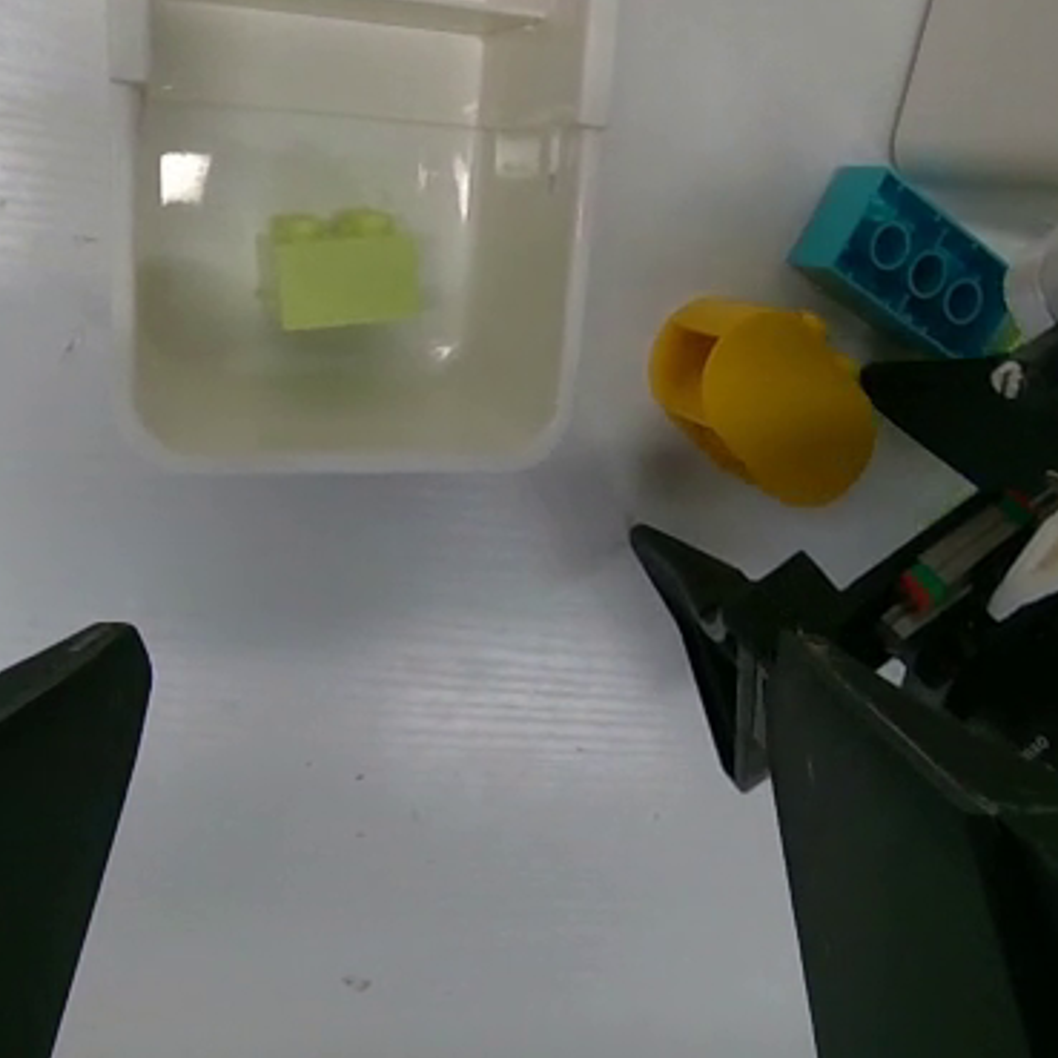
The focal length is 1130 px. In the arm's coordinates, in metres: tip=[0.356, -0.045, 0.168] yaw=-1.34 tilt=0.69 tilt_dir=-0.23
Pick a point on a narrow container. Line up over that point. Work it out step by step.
Narrow container: at (354, 437)
Spot straight below the gripper: (297, 490)
Gap right in the picture ≈ 0.015 m
Gap up in the picture ≈ 0.009 m
Picture right, in the arm's axes = (cos(yaw), sin(yaw)) = (cos(-1.34), sin(-1.34)) = (0.229, -0.973)
Picture up, in the arm's axes = (-sin(yaw), cos(yaw)) = (0.973, 0.229)
Move = gap right × picture right + gap up × picture up = 0.015 × (0.229, -0.973) + 0.009 × (0.973, 0.229) = (0.012, -0.013) m
New position = tip + move = (0.356, -0.045) + (0.012, -0.013) = (0.368, -0.058) m
Distance to move = √(0.012² + (-0.013)²) = 0.018 m
Already lined up (within 0.02 m)? 0.018 < 0.02, so yes
